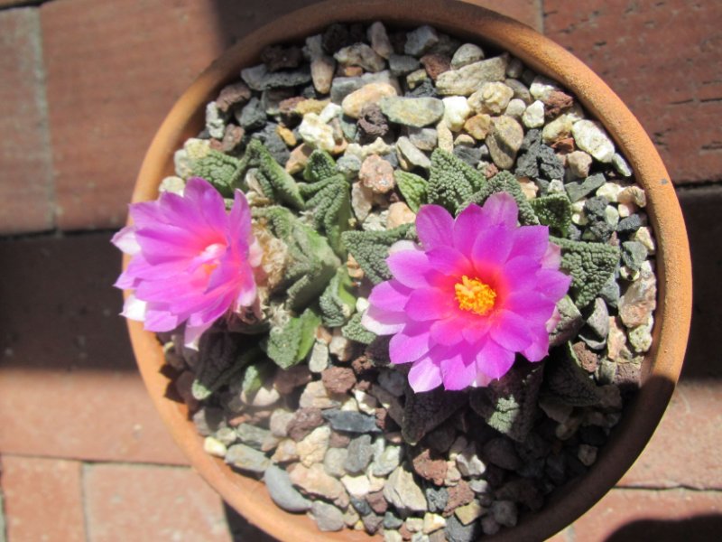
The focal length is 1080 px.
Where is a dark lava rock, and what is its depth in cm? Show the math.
Position in the image: (351, 421)
Edge pixels: (322, 415), (380, 429)
Size in pixels = √((380 − 322)² + (429 − 415)²) = 60 px
Physical size ≈ 1.8 cm
Depth = focal length × physical size / size in pixels = 1080 × 1.8 / 60 = 32.4 cm
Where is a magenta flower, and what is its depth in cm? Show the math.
Position in the image: (468, 294)
Edge pixels: (393, 361), (546, 228)
Size in pixels = √((546 − 393)² + (361 − 228)²) = 203 px
Physical size ≈ 5.3 cm
Depth = focal length × physical size / size in pixels = 1080 × 5.3 / 203 = 28.2 cm
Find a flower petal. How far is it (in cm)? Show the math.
Position in the image: (510, 331)
Edge pixels: (496, 315), (525, 347)
Size in pixels = √((525 − 496)² + (347 − 315)²) = 43 px
Physical size ≈ 1.1 cm
Depth = focal length × physical size / size in pixels = 1080 × 1.1 / 43 = 27.6 cm
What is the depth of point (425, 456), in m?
0.33
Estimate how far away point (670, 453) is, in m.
0.38
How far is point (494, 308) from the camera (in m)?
0.28
